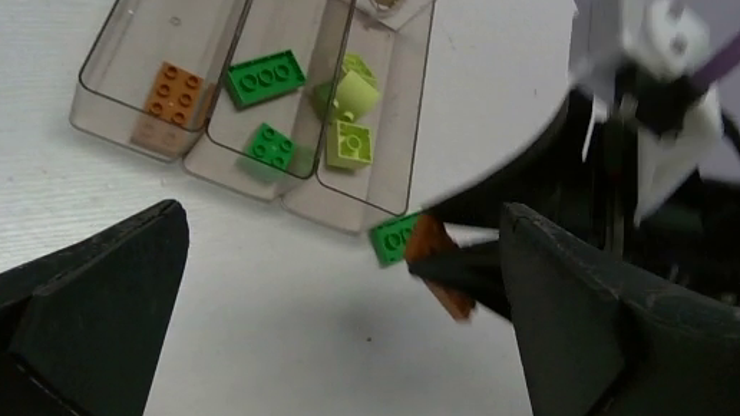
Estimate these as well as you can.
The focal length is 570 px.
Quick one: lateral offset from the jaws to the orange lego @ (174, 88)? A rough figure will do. Left: 13 cm
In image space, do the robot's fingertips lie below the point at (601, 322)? No
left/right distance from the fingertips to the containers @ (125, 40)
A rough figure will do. Left: 17 cm
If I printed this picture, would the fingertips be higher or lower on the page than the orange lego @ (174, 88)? Lower
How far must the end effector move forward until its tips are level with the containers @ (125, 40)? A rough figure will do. Approx. 24 cm
